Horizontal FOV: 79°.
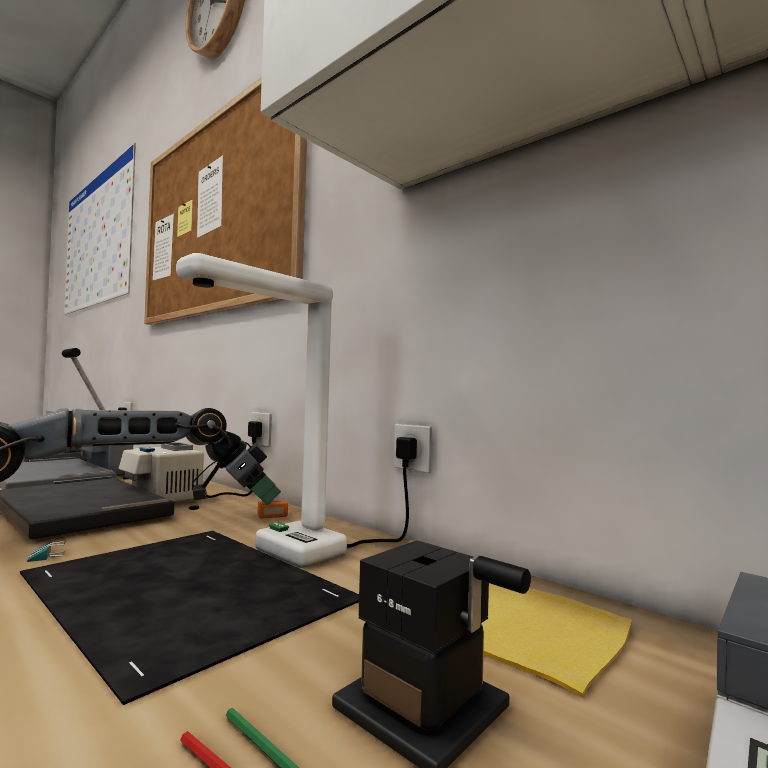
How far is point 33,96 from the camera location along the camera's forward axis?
2681mm

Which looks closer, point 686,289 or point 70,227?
point 686,289

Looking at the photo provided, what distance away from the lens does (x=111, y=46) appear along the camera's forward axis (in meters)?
2.129

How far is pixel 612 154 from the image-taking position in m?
0.653

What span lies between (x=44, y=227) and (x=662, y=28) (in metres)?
3.230

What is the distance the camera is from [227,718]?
379mm

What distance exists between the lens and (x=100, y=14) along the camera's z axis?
2.106 metres

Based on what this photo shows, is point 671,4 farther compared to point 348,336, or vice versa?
point 348,336

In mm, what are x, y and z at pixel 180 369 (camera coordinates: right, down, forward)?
(-672, -48, 1537)

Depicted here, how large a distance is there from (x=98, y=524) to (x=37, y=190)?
2.732 metres

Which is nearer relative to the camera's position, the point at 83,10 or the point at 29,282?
the point at 83,10

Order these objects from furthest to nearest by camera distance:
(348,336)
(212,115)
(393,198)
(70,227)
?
(70,227) > (212,115) > (348,336) > (393,198)

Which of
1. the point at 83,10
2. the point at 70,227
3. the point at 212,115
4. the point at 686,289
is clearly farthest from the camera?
the point at 70,227

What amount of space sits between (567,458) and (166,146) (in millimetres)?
1740

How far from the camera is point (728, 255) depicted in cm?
56.0

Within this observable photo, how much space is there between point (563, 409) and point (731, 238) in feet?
0.954

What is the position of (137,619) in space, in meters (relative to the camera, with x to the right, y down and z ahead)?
(-0.280, 0.267, 0.529)

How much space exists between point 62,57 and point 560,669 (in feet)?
10.814

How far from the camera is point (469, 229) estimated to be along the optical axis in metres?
0.807

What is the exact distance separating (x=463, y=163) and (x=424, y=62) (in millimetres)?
257

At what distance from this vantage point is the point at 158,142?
1.727 m

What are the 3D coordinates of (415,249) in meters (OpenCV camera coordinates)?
(0.060, -0.256, 0.886)

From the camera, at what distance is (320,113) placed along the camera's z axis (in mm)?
672
